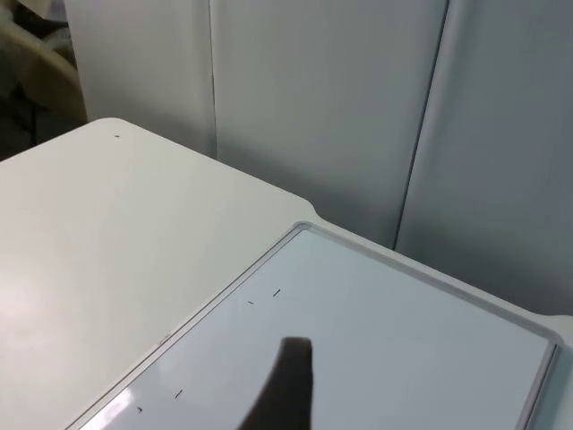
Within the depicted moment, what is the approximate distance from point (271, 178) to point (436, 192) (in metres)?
0.324

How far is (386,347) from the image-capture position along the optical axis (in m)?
0.655

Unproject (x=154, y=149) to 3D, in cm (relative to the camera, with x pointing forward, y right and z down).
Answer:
(101.4, -24.3, -15.1)

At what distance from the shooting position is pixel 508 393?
2.001 feet

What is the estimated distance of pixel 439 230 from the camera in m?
0.825

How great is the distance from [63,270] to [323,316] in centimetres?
35.8

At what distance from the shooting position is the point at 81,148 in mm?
1002

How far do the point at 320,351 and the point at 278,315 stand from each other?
75mm

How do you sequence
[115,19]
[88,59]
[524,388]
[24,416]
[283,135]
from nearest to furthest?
[24,416] → [524,388] → [283,135] → [115,19] → [88,59]

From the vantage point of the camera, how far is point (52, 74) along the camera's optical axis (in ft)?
5.809

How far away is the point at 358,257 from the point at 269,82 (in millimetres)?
329

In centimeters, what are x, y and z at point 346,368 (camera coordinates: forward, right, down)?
(62.7, 7.0, 15.8)

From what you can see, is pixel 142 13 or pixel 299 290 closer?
pixel 299 290

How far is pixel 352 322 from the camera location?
0.683 m

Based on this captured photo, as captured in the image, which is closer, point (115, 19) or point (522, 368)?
point (522, 368)

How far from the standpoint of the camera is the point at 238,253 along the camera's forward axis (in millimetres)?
789

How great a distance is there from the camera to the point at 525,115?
0.660 metres

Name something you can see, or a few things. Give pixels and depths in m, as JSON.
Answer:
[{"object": "grey partition wall", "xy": [322, 117], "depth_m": 0.860}]
